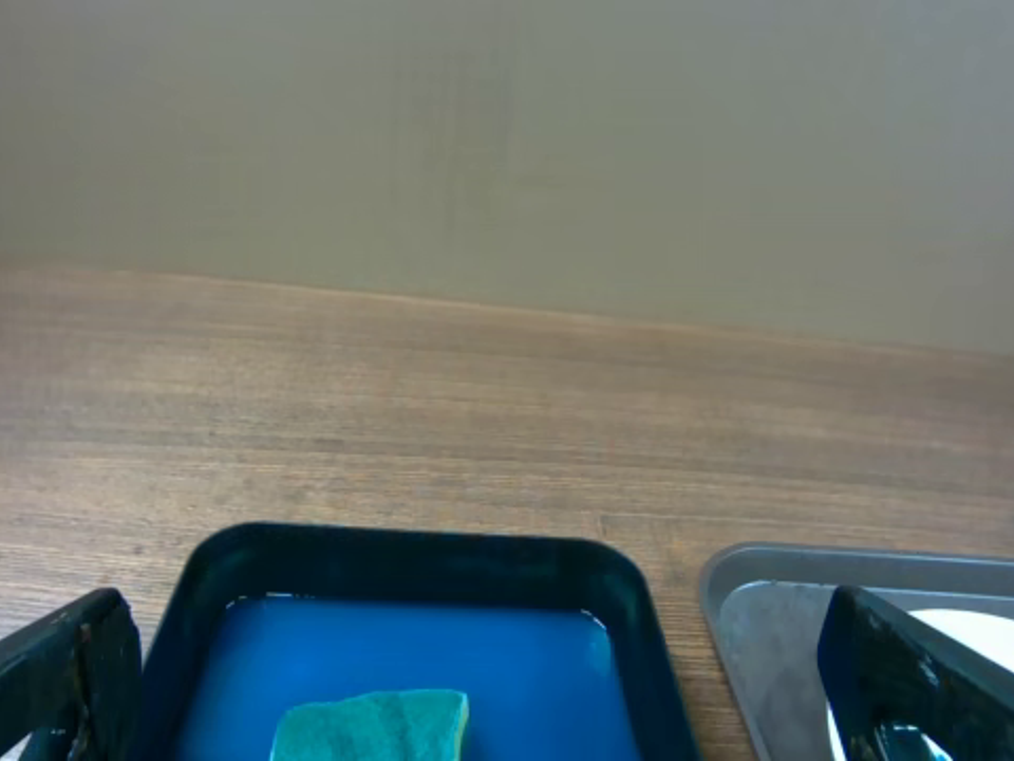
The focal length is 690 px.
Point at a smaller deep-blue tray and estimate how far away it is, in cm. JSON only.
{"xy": [417, 554], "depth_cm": 30.2}
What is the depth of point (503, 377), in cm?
51.1
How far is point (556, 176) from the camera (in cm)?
56.8
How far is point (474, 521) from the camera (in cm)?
37.2
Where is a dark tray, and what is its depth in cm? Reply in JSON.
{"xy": [776, 633], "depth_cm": 32.1}
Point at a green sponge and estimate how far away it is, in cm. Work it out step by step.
Location: (368, 726)
Opposite edges: (277, 725), (467, 725)
Size in pixels = 467 − 277 = 190 px
True size ≈ 6.4 cm
Depth = focal length × true size ÷ size in pixels = 690 × 6.4 ÷ 190 = 23.2 cm
